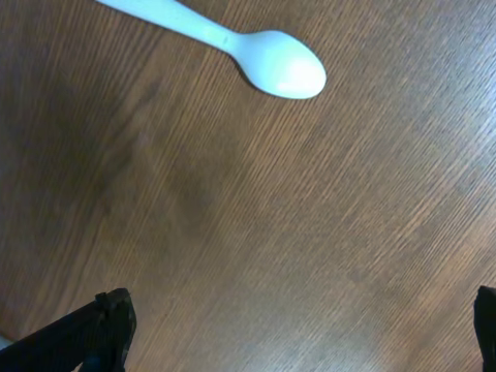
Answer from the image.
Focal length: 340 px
**Question:** Scanning the photo from the right edge inward, does the white handle at <182, 25> show up earlier than the white spoon at <281, 65>?
**Answer:** No.

**Question:** If you tore the picture into two strips with a vertical tear separating the white handle at <182, 25> from the white spoon at <281, 65>, which strip would the white handle at <182, 25> be on, the left or right strip?
**Answer:** Left.

